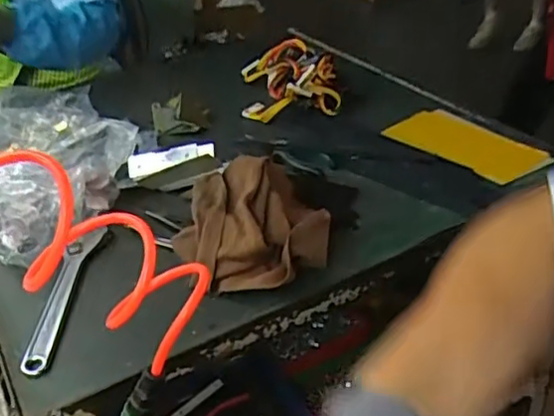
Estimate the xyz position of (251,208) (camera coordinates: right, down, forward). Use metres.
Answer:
(-0.030, 0.001, 0.719)

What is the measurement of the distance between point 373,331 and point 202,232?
496mm

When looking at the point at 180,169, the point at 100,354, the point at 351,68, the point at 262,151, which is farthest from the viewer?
the point at 351,68

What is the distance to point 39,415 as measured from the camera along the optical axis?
1.876 feet

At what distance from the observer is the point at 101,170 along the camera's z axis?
2.754 ft

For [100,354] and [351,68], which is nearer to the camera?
[100,354]

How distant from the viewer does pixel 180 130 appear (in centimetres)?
105.0

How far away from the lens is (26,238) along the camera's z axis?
729mm

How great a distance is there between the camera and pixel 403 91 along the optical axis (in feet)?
3.761

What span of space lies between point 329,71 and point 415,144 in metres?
0.214

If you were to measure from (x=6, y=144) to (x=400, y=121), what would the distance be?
0.635 metres

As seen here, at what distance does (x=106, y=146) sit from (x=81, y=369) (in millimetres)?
315

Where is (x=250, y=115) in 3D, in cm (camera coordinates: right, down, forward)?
(-4.7, -16.0, 110.5)

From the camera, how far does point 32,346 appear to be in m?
0.643

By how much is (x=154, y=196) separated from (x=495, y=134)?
550mm

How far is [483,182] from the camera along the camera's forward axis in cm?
88.6

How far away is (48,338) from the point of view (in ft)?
2.130

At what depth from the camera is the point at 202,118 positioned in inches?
43.09

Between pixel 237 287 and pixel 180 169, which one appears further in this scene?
pixel 180 169

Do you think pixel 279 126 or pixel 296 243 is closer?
pixel 296 243

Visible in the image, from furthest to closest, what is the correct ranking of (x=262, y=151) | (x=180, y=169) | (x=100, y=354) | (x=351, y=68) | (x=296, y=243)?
1. (x=351, y=68)
2. (x=262, y=151)
3. (x=180, y=169)
4. (x=296, y=243)
5. (x=100, y=354)

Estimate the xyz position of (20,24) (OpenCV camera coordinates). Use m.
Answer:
(-0.471, -0.337, 1.147)

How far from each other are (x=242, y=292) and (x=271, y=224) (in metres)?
0.091
